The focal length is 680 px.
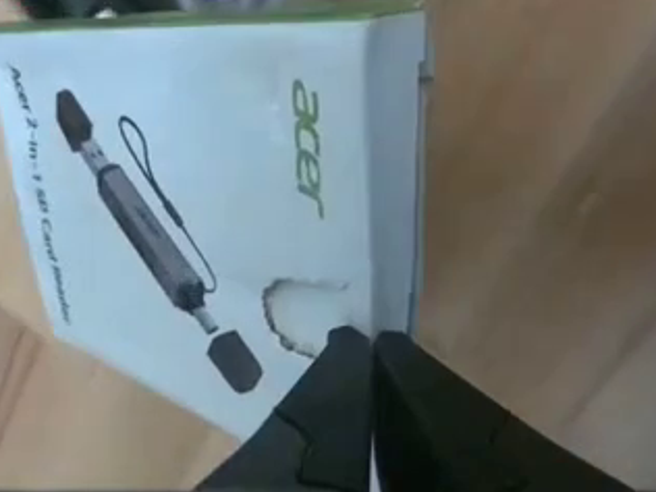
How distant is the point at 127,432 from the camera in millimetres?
219

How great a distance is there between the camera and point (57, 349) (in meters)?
0.222

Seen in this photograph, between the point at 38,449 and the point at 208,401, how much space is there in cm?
13.2

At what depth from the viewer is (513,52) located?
0.152 metres

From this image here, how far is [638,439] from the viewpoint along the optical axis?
16.2 cm

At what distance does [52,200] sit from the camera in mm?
143

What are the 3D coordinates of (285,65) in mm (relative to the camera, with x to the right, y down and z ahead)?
(-6, -26, 97)

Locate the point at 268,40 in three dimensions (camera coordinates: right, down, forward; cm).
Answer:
(-0.9, -3.0, 9.8)

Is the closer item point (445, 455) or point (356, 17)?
point (445, 455)

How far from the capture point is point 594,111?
0.488 feet

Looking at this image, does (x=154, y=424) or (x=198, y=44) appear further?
(x=154, y=424)

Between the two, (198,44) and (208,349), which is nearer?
(198,44)

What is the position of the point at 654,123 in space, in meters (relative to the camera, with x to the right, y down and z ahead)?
(0.070, -0.026, 0.145)

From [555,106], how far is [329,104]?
76mm

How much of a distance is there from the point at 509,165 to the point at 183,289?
8.1 cm

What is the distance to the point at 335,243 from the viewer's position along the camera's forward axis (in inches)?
4.11

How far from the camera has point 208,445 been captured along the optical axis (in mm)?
208

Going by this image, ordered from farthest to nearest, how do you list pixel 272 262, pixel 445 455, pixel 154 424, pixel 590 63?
pixel 154 424
pixel 590 63
pixel 272 262
pixel 445 455

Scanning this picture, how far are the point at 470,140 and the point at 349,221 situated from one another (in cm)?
6.9

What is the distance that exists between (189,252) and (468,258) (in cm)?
7.3

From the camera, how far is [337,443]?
68 mm

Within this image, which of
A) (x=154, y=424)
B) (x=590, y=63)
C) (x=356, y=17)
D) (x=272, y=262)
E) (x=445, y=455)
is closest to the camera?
(x=445, y=455)

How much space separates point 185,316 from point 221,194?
0.097 ft
